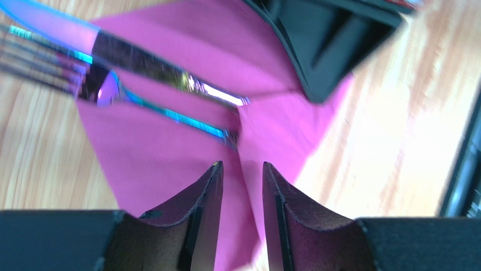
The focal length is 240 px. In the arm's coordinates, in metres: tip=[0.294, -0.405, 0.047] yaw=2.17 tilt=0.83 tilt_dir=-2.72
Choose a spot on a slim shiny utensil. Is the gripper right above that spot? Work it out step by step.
Slim shiny utensil: at (80, 36)
Going straight down, the gripper lands at: (234, 160)
Offset right in the image ≈ -0.100 m
Offset up in the image ≈ 0.082 m
Image right, in the arm's axes = (cos(yaw), sin(yaw)) = (cos(2.17), sin(2.17)) = (-0.564, 0.826)
Image up, in the arm's axes = (-sin(yaw), cos(yaw)) = (-0.826, -0.564)
Move = offset right × image right + offset up × image up = -0.100 × (-0.564, 0.826) + 0.082 × (-0.826, -0.564) = (-0.011, -0.129) m
New position = tip + move = (0.294, -0.405) + (-0.011, -0.129) = (0.283, -0.534) m
Distance to move = √((-0.011)² + (-0.129)²) = 0.129 m
Lined up (within 0.02 m)? 0.129 ≥ 0.02, so no
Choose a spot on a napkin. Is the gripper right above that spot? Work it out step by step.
Napkin: at (209, 35)
Going straight down, the gripper lands at: (234, 160)
Offset right in the image ≈ -0.019 m
Offset up in the image ≈ 0.089 m
Image right, in the arm's axes = (cos(yaw), sin(yaw)) = (cos(2.17), sin(2.17)) = (-0.564, 0.826)
Image up, in the arm's axes = (-sin(yaw), cos(yaw)) = (-0.826, -0.564)
Move = offset right × image right + offset up × image up = -0.019 × (-0.564, 0.826) + 0.089 × (-0.826, -0.564) = (-0.063, -0.066) m
New position = tip + move = (0.294, -0.405) + (-0.063, -0.066) = (0.231, -0.471) m
Distance to move = √((-0.063)² + (-0.066)²) = 0.091 m
Lined up (within 0.02 m)? 0.091 ≥ 0.02, so no
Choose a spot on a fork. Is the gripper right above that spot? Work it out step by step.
Fork: at (50, 65)
Going straight down, the gripper lands at: (234, 160)
Offset right in the image ≈ -0.118 m
Offset up in the image ≈ 0.063 m
Image right, in the arm's axes = (cos(yaw), sin(yaw)) = (cos(2.17), sin(2.17)) = (-0.564, 0.826)
Image up, in the arm's axes = (-sin(yaw), cos(yaw)) = (-0.826, -0.564)
Move = offset right × image right + offset up × image up = -0.118 × (-0.564, 0.826) + 0.063 × (-0.826, -0.564) = (0.015, -0.133) m
New position = tip + move = (0.294, -0.405) + (0.015, -0.133) = (0.309, -0.538) m
Distance to move = √(0.015² + (-0.133)²) = 0.134 m
Lined up (within 0.02 m)? 0.134 ≥ 0.02, so no
